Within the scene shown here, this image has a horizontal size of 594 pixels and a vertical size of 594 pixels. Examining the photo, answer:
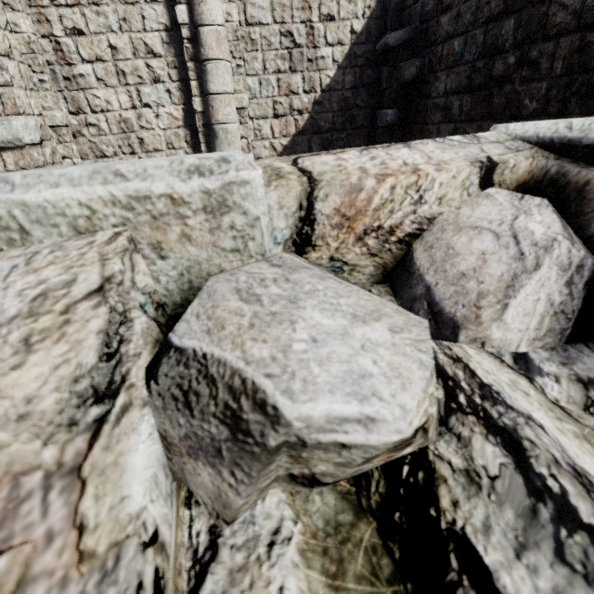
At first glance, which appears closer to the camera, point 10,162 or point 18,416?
point 18,416

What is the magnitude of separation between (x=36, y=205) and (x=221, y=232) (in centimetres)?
28

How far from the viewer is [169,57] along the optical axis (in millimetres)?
6957

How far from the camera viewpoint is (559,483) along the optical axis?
14.9 inches

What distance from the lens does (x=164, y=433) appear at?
408 millimetres

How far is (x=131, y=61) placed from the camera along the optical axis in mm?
6844

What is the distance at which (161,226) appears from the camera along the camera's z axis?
518 millimetres

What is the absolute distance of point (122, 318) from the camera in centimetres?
41

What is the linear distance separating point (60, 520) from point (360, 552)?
0.30 meters

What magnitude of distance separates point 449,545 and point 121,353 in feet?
1.48

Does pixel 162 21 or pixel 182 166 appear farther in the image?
pixel 162 21

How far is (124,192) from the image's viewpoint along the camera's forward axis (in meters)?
0.48

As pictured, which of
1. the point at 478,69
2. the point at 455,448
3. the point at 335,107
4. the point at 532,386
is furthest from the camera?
the point at 335,107

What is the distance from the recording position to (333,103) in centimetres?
813

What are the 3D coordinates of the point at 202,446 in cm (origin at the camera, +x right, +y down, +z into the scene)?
(-12, 18, 37)

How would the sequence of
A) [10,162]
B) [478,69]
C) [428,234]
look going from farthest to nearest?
1. [10,162]
2. [478,69]
3. [428,234]

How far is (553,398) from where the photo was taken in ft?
1.53

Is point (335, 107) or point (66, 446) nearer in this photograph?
point (66, 446)

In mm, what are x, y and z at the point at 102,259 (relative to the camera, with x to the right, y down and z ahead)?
(-292, -56, 446)

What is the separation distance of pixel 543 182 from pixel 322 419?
752 millimetres

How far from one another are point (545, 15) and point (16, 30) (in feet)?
31.1

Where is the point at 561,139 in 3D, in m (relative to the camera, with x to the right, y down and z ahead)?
(0.59, -0.35, 0.66)

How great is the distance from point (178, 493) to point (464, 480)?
381 mm
